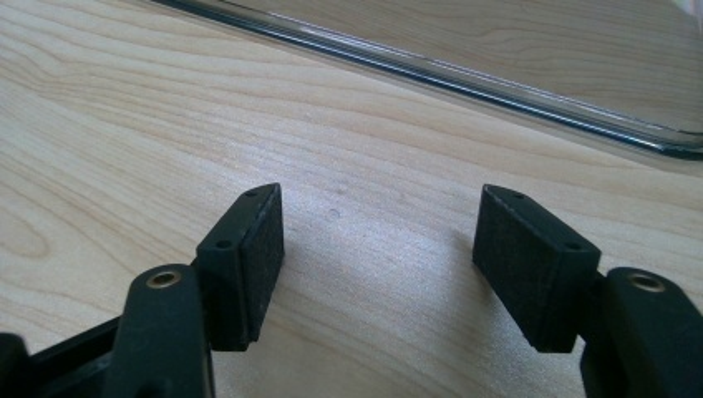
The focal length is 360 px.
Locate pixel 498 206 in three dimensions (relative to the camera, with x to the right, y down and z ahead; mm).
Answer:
(33, 2, 81)

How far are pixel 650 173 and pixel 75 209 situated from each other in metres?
0.189

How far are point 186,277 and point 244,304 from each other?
0.038 feet

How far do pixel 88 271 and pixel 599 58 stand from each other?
19.9 cm

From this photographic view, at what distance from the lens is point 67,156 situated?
0.124 metres

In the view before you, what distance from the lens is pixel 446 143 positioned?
0.413 ft

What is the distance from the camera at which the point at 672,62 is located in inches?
5.71

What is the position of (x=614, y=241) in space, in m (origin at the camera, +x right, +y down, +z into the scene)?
(0.079, 0.013, 0.108)

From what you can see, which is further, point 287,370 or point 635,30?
point 635,30

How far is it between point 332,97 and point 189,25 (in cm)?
7.8

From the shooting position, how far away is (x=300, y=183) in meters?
0.118

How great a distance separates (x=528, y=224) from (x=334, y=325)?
0.055 meters

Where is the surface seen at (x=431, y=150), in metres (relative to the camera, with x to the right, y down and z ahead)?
(0.028, -0.017, 0.125)

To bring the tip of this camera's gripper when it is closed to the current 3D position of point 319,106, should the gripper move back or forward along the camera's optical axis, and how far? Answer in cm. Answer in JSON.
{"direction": "forward", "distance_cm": 2.2}

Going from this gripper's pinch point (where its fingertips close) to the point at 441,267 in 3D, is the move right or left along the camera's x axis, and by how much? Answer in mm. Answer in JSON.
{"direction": "right", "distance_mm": 17}

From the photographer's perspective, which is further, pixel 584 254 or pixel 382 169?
pixel 382 169

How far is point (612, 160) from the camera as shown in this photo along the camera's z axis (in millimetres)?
122

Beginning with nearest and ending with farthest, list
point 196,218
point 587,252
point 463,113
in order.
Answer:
point 587,252, point 196,218, point 463,113

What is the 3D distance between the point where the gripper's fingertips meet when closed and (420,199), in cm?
1.5

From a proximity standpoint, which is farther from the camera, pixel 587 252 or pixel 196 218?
pixel 196 218

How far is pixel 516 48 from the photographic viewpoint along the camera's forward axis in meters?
0.149

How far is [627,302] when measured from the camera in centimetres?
5.5

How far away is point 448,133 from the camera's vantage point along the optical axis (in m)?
0.128

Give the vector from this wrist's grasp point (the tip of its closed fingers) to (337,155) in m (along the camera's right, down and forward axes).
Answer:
(-0.013, -0.021, 0.011)

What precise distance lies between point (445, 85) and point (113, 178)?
123mm

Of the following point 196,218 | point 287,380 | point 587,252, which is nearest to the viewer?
point 587,252

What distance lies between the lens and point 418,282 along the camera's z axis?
10.2cm
